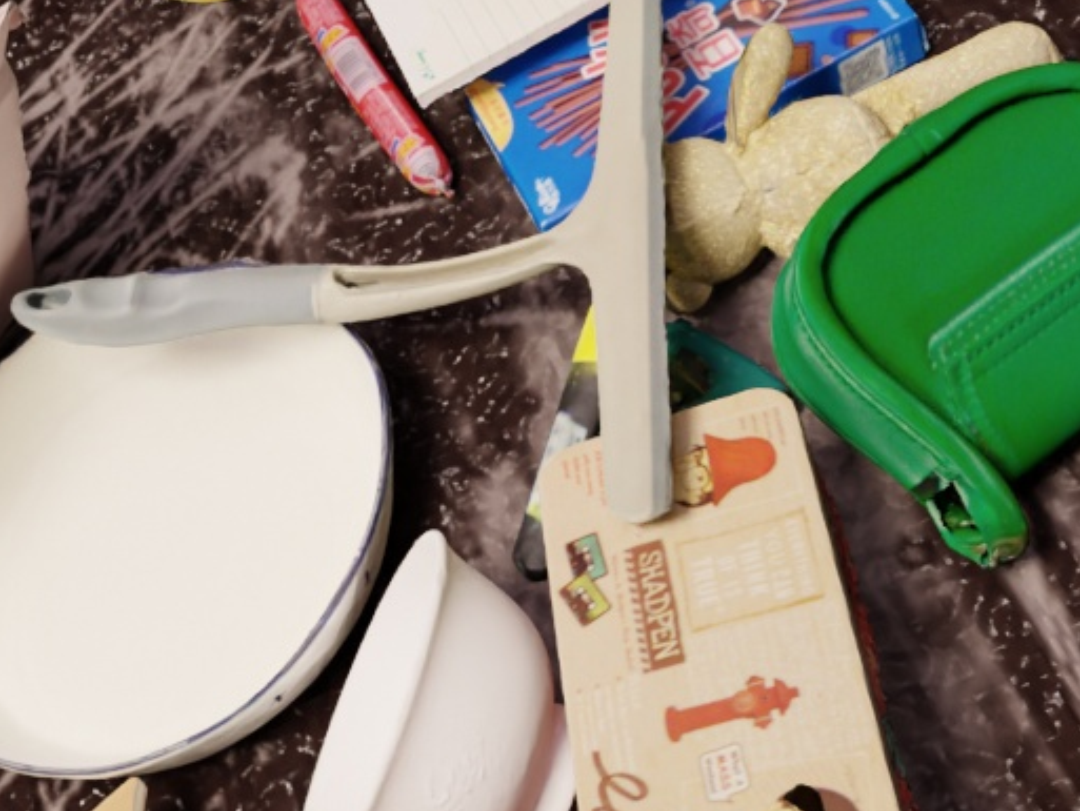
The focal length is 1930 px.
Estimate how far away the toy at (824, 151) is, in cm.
66.9
